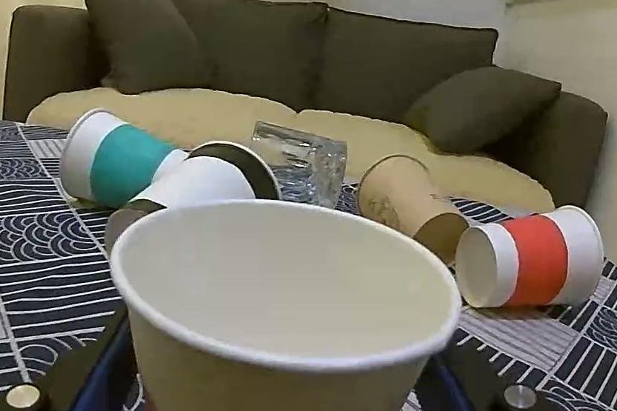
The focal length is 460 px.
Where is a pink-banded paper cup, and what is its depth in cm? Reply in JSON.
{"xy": [543, 258], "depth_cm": 25.2}
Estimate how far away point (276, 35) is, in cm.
129.7
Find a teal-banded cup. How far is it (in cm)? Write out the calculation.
Position in the image: (110, 158)
Endpoints: (97, 203), (136, 127)
Span in the image = sqrt((136 - 97)^2 + (203 - 127)^2) = 85 px
Real span ≈ 6.3 cm
Depth = focal length * real span / span in the image = 460 * 6.3 / 85 = 34.1 cm
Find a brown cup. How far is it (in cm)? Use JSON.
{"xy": [399, 195], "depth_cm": 32.9}
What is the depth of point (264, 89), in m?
1.32
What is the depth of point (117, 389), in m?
0.09
